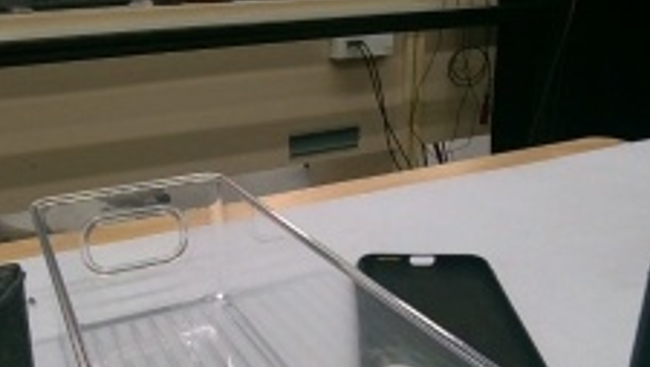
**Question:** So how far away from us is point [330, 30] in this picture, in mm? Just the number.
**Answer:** 1262

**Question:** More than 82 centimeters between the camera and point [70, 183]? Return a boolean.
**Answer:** true

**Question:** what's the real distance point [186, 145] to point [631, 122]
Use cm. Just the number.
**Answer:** 107

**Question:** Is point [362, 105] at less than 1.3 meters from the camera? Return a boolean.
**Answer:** false

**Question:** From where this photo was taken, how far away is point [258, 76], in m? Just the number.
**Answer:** 1.57

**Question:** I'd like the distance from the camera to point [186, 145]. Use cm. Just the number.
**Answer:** 152

